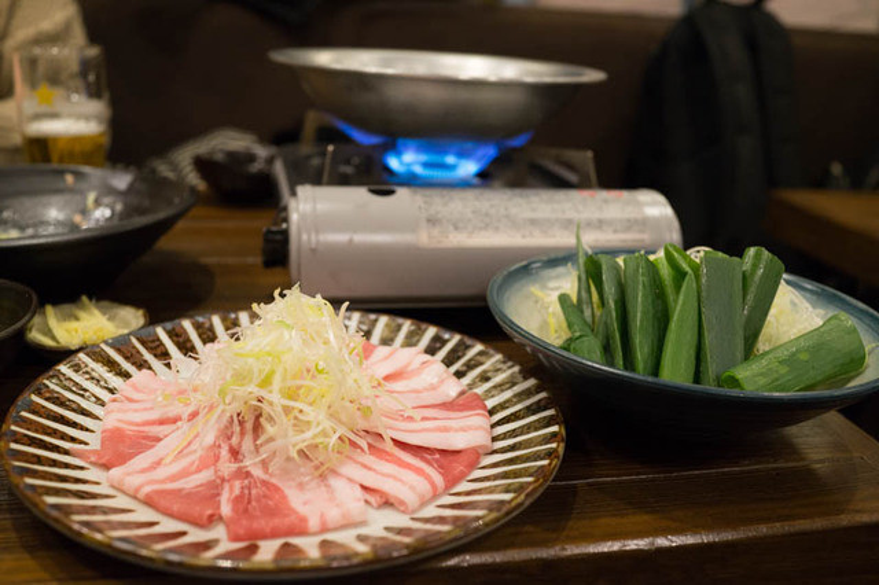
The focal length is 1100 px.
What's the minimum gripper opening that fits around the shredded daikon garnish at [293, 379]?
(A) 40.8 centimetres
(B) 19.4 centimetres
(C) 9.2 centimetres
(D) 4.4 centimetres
(C)
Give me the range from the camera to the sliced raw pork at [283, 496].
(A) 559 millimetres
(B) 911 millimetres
(A)
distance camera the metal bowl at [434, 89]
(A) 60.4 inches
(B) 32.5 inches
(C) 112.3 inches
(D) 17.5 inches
(B)
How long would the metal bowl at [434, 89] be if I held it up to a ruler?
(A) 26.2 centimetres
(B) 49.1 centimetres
(A)
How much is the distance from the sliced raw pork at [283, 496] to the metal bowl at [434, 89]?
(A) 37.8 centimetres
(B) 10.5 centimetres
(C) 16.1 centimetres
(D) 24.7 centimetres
(A)
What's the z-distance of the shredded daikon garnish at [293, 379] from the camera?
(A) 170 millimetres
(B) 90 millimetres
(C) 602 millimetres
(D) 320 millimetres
(C)
